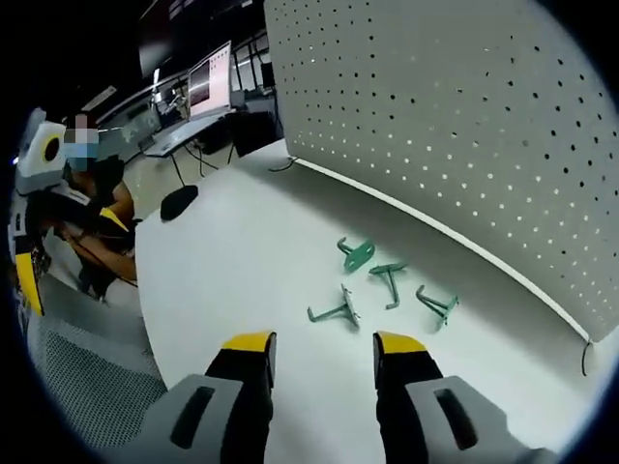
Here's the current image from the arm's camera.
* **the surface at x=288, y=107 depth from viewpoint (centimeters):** 32
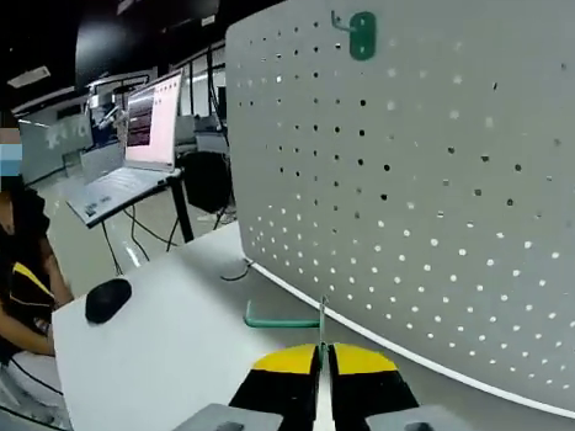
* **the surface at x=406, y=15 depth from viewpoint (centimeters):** 14
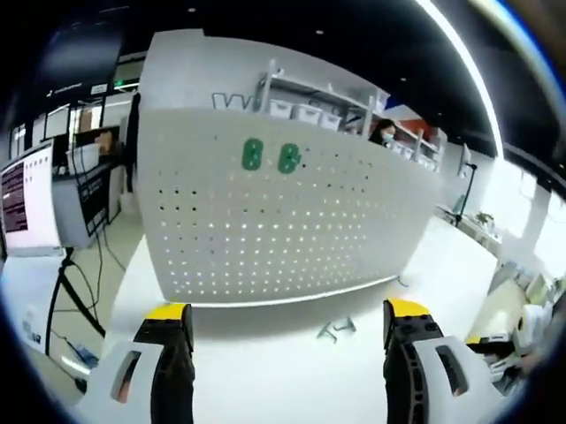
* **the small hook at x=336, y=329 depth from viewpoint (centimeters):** 35
